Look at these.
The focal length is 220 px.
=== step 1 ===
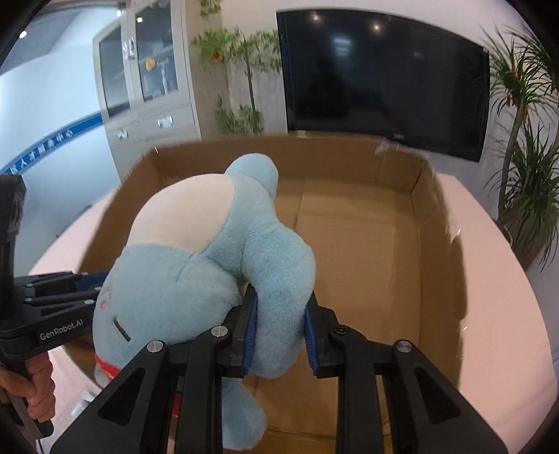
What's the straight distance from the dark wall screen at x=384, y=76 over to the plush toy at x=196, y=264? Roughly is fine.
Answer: Roughly 96 cm.
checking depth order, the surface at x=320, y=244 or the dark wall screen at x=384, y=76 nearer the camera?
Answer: The surface at x=320, y=244.
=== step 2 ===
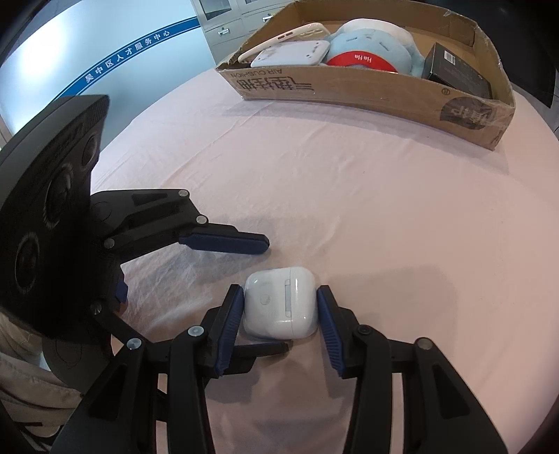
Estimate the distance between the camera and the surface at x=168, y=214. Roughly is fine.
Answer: Roughly 12 cm.
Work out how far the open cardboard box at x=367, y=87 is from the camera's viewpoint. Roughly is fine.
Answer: Roughly 18 cm.
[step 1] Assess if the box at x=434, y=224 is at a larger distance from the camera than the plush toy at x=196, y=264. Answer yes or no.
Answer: Yes.
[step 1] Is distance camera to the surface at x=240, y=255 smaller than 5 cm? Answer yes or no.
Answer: No.
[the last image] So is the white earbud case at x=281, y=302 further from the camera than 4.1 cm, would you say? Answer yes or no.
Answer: Yes.
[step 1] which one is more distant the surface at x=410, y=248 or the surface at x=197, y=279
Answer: The surface at x=410, y=248.
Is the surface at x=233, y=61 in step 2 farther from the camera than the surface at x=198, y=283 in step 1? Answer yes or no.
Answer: Yes.
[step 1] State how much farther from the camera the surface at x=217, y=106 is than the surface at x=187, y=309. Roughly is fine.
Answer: Roughly 87 cm.
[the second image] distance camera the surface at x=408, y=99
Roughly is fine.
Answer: Roughly 16 cm.
